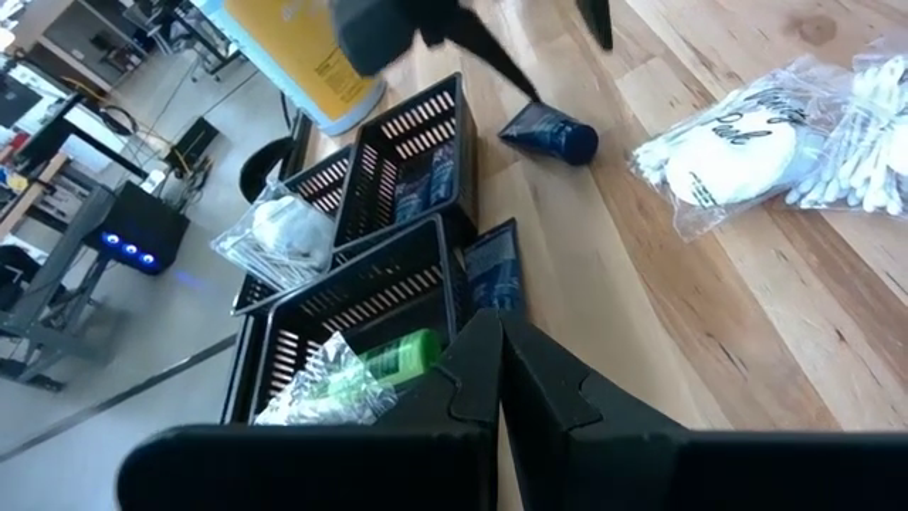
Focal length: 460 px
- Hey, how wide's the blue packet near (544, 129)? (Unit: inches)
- It's about 1.2 inches across.
